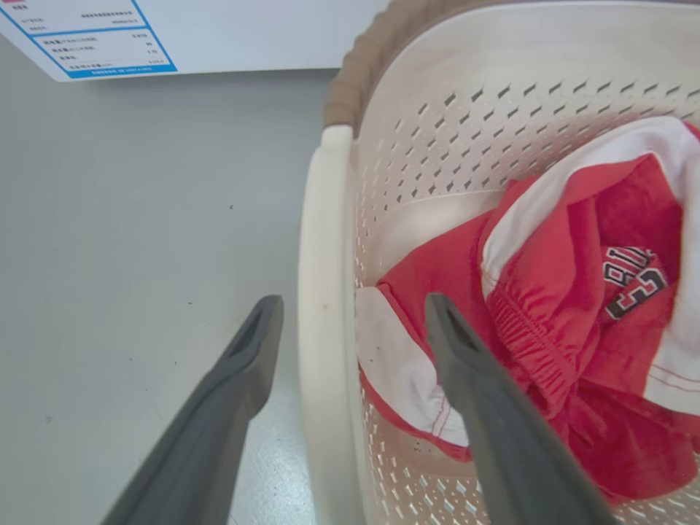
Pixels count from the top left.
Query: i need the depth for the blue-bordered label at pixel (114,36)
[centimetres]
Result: approx. 19.6 centimetres
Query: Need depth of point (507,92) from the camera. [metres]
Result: approx. 0.152 metres
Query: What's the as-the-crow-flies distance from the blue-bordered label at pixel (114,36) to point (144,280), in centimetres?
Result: approx. 14.7 centimetres
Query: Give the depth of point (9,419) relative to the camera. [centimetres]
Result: approx. 22.4 centimetres
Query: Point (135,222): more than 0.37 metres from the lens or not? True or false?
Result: false
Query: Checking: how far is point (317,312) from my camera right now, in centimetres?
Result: approx. 8.1 centimetres
